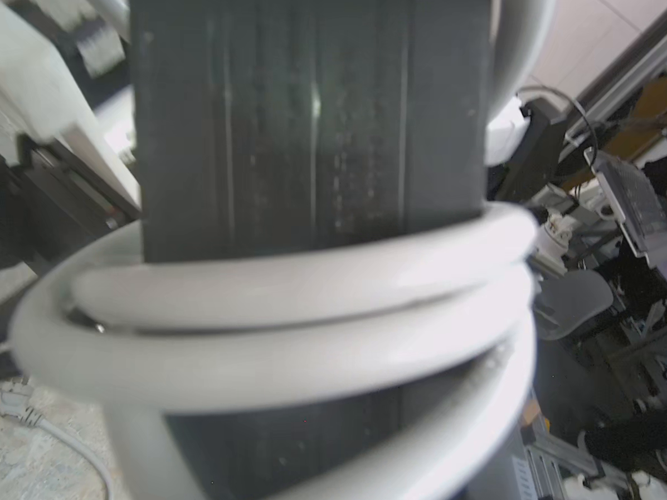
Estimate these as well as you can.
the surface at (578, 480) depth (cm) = 71
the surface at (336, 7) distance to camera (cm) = 5
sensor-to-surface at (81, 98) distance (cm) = 13
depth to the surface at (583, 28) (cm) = 63
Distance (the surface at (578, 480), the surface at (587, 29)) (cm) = 73
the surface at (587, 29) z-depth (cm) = 63
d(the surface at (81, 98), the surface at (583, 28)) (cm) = 77
